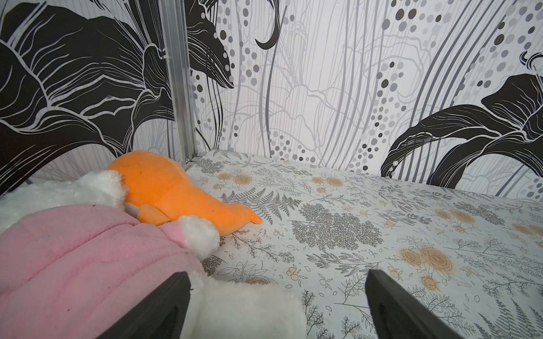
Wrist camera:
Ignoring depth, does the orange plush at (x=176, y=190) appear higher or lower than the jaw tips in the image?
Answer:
higher
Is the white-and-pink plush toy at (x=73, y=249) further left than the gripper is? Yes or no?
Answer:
yes
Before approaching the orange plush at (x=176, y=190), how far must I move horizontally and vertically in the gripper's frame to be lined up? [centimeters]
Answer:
left by 13.1 centimeters, down by 4.9 centimeters
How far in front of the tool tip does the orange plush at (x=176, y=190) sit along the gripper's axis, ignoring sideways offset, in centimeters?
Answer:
15.3 centimeters
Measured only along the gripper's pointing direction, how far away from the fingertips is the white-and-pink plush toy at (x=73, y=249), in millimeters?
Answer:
32 millimeters
